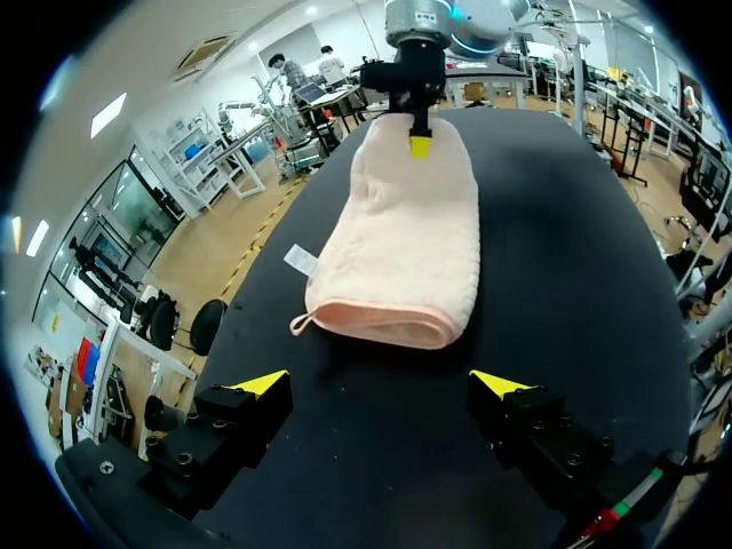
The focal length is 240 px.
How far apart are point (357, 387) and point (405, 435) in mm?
68

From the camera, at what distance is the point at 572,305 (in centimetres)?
19.4

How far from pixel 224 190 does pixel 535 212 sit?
177.05 inches

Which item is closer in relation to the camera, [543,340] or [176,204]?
[543,340]

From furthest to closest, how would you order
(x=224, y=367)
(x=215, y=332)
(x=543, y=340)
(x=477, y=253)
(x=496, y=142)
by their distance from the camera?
(x=215, y=332) > (x=496, y=142) > (x=224, y=367) > (x=477, y=253) > (x=543, y=340)

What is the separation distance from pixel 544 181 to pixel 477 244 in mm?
218

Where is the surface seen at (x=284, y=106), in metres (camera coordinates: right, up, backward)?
(-1.033, 1.996, -2.055)

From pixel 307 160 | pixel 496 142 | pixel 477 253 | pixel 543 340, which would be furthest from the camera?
pixel 307 160

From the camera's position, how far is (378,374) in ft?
0.74

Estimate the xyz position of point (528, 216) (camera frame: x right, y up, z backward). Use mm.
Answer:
(211, 92, -277)

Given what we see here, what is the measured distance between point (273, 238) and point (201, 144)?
423.7 centimetres

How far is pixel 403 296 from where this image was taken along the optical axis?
213 mm

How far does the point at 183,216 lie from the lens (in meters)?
3.71

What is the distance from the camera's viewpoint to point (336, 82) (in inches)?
105.78

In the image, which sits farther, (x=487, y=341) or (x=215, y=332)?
(x=215, y=332)

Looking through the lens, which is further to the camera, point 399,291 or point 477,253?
point 477,253

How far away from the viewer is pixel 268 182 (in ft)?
8.93

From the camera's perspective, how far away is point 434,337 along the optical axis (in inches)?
8.11

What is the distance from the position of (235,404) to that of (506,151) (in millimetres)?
537

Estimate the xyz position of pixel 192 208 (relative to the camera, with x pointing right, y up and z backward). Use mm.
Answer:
(-3205, 1313, -3206)

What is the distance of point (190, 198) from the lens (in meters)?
3.05

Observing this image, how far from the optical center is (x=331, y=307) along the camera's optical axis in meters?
0.23

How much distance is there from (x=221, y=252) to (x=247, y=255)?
1.780 ft
